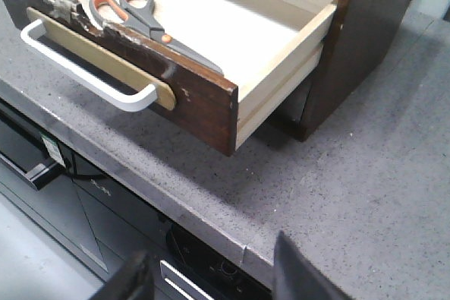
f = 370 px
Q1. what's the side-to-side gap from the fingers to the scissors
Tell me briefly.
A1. My estimate is 8.5 centimeters to the left.

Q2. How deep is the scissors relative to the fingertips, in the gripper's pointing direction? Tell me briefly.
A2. Roughly 36.3 centimeters.

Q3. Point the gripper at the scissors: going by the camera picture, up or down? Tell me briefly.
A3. In the picture, up.

